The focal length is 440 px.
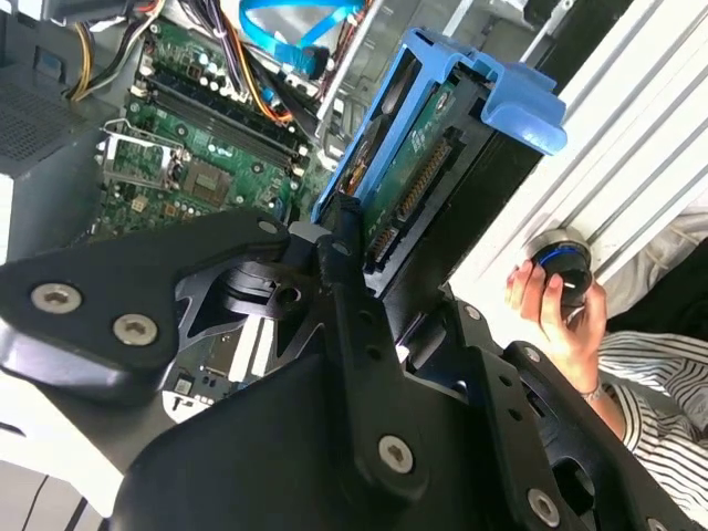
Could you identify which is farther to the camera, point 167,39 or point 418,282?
point 167,39

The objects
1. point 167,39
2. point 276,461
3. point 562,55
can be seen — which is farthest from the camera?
point 167,39

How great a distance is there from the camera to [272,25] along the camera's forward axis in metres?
0.365

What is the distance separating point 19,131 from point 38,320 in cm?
33.6

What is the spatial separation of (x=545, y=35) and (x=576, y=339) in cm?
36.2

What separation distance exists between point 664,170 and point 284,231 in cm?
46.6

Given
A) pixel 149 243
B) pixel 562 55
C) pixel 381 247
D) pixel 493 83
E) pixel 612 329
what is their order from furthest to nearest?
pixel 612 329, pixel 562 55, pixel 381 247, pixel 493 83, pixel 149 243

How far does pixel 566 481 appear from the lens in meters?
0.094

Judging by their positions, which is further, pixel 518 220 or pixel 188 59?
pixel 518 220

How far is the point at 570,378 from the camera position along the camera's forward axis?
549 mm

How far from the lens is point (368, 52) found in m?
0.372

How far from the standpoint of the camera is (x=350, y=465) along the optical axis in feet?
0.199

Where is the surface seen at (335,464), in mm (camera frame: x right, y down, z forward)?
(-2, 29, 64)

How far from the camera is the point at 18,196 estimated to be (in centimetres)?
29.2

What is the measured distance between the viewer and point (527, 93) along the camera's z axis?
0.337 feet

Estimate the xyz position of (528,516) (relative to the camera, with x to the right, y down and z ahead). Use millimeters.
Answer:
(26, 37, 64)

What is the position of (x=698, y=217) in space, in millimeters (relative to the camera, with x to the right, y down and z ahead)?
(550, -73, 688)

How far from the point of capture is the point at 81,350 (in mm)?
60

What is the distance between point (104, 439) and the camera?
60mm

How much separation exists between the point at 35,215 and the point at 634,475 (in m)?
0.391

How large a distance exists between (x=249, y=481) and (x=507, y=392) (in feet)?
0.180

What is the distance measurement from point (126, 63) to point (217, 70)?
0.083 metres

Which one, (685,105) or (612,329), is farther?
(612,329)
